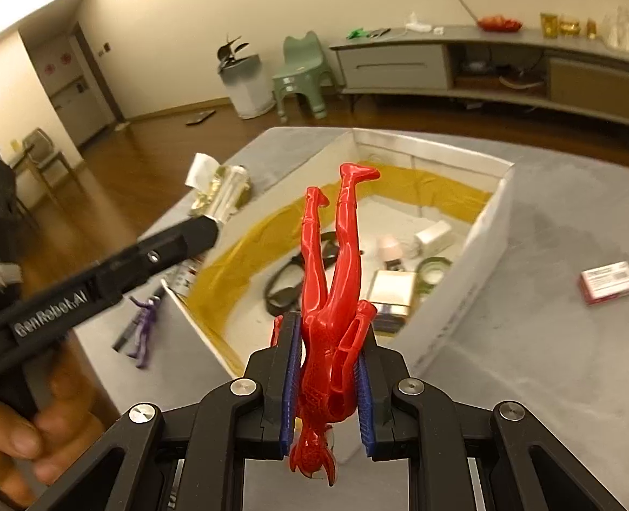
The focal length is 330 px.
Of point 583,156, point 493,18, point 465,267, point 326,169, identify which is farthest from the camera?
point 493,18

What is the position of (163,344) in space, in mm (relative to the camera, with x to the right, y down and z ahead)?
(-211, 126, 425)

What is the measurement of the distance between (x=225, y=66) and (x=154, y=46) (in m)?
1.64

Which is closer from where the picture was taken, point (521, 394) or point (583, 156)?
point (521, 394)

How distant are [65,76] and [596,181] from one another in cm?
655.6

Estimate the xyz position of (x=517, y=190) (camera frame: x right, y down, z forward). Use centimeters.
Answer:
(29.8, -9.3, 41.9)

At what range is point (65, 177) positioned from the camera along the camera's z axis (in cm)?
345.9

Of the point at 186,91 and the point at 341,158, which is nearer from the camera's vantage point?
the point at 341,158

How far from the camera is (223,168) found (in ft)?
2.02

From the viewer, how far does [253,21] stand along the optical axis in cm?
204.5

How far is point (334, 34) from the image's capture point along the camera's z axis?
1.81 m

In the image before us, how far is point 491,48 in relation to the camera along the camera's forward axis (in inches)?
52.00

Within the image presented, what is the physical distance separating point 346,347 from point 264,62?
271.2 cm

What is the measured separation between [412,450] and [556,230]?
1.346 ft

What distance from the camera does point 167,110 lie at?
3661mm

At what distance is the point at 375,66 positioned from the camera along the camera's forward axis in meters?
1.52

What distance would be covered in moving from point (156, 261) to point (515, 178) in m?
0.49

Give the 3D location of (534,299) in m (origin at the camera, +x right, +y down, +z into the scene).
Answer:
(0.235, 0.051, 0.301)

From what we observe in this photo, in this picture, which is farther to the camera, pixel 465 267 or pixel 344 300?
pixel 465 267

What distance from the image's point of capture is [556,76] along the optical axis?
0.97m

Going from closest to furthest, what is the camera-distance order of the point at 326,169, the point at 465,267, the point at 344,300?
the point at 344,300 < the point at 465,267 < the point at 326,169

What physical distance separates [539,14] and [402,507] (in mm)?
1893

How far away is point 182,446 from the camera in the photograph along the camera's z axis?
0.07 m
